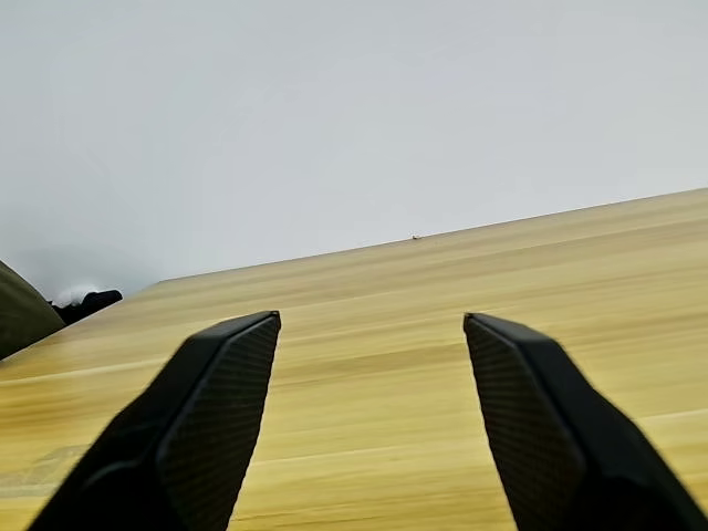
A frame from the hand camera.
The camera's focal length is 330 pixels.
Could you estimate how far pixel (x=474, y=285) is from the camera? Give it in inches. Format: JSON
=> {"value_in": 17.8}
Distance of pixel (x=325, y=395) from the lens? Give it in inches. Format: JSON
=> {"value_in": 11.5}
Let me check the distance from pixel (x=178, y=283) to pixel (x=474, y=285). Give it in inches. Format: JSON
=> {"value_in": 25.2}
